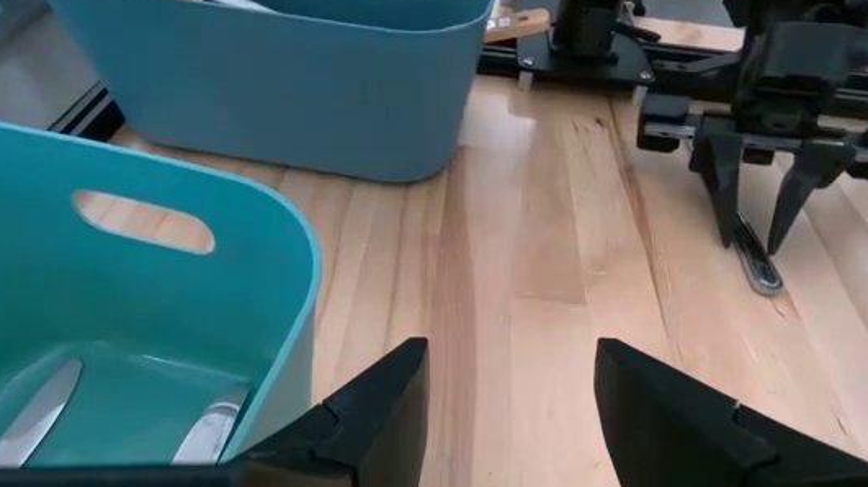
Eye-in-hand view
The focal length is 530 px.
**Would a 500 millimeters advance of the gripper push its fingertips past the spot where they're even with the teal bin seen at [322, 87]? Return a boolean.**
True

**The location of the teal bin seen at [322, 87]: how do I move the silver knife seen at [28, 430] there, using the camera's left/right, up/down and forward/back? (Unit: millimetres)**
108 millimeters to the right; 178 millimeters up; 79 millimeters forward

